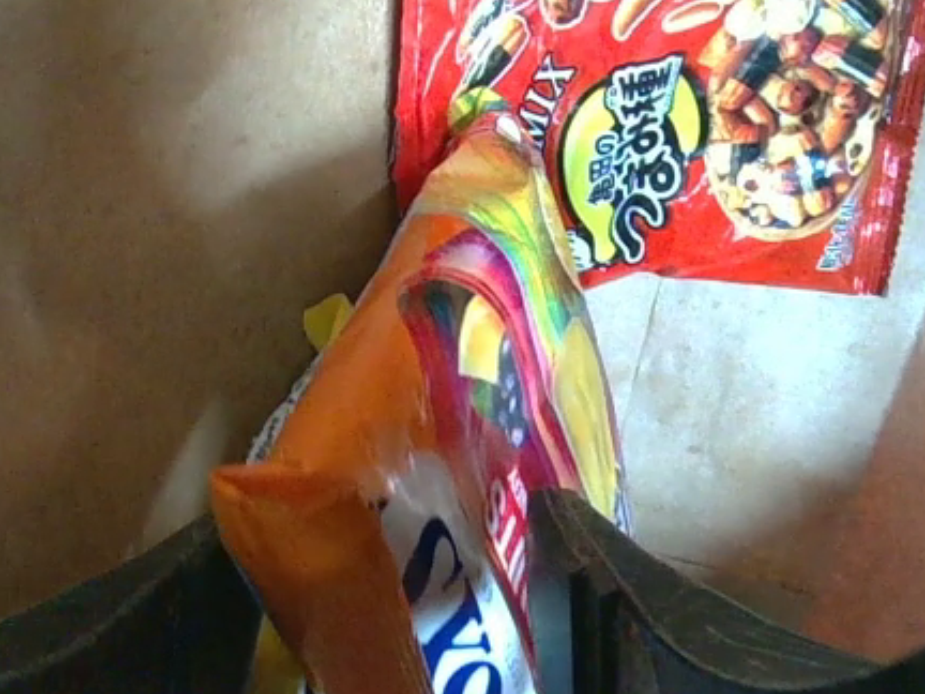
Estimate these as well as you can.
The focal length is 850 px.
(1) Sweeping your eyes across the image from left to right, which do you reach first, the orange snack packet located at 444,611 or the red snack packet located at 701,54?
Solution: the orange snack packet
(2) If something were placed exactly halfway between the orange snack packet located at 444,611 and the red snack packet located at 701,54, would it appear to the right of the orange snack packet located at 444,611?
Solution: yes
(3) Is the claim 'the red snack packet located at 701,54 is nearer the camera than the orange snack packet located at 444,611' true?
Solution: no
